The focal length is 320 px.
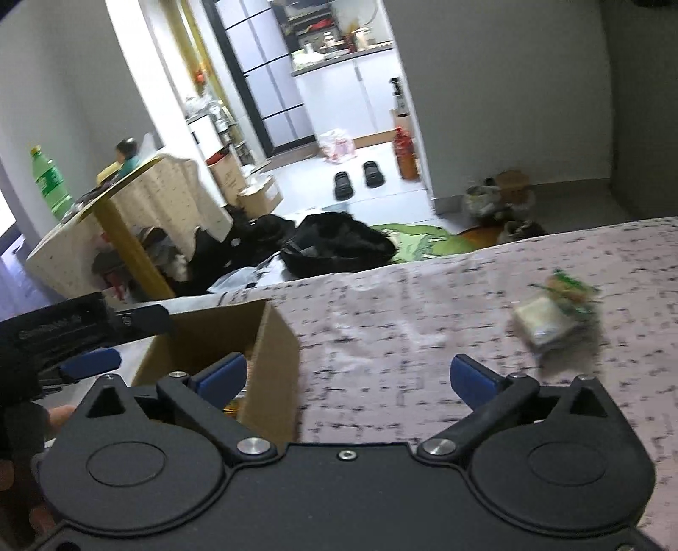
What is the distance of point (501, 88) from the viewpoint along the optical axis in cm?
95.1

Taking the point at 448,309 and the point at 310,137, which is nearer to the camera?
the point at 448,309

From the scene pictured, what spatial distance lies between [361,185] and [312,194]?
0.33m

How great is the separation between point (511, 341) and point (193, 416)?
0.31 m

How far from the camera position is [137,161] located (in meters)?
0.63

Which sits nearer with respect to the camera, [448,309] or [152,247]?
[448,309]

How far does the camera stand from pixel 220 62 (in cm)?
234.9

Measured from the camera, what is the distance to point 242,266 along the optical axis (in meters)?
1.40

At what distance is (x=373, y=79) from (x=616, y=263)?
2251mm

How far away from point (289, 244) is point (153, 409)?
3.339ft

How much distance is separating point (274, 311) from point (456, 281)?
219 millimetres

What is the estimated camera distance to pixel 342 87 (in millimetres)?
2076

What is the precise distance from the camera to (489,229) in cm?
114.0

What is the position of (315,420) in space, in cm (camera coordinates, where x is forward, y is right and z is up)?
(29.9, -3.3, -14.3)

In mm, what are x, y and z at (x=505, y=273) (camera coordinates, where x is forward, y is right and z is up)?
(358, 194, 7)

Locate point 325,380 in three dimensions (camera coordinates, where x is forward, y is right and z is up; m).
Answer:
(0.337, -0.024, -0.112)

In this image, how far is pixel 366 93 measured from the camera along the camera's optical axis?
2.09m

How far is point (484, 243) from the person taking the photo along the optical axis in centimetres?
109.8

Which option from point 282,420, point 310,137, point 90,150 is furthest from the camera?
point 310,137

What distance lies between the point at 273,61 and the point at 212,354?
116.07 inches

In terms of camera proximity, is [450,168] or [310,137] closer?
[450,168]

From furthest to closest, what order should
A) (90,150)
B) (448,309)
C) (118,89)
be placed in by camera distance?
(90,150) > (118,89) > (448,309)

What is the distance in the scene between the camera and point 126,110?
44.84 inches
